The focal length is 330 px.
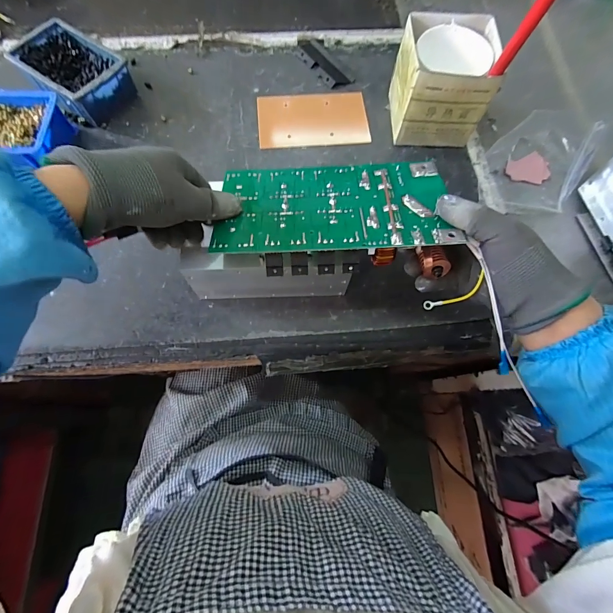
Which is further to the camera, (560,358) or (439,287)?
(439,287)

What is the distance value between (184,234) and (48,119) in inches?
10.57

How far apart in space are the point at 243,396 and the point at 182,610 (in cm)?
32.5

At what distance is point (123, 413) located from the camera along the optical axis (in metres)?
1.090

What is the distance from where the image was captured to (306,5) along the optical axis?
1.859 ft

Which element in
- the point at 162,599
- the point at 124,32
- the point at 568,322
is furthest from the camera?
the point at 124,32

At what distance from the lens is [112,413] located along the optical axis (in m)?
1.064

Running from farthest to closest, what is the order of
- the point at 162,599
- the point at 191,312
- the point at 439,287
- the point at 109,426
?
the point at 109,426
the point at 191,312
the point at 439,287
the point at 162,599

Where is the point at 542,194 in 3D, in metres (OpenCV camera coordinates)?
(0.331, -0.158, 0.451)

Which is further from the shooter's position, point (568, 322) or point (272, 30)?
point (272, 30)

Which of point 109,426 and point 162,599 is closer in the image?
point 162,599

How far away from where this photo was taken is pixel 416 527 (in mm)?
281

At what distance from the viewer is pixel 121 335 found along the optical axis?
0.369m

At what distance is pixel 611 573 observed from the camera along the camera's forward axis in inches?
8.73

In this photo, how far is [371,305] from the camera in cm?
39.2

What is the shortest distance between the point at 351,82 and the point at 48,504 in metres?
1.093

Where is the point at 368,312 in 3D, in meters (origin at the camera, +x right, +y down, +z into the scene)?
(0.074, 0.006, 0.388)

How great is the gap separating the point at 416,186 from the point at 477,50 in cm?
25.1

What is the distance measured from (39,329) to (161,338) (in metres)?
0.136

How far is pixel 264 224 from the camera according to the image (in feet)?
0.989

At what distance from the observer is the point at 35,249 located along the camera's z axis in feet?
0.604

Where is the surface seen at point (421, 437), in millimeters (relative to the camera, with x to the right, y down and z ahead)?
(370, 418, 1075)

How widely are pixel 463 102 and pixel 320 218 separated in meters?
0.275
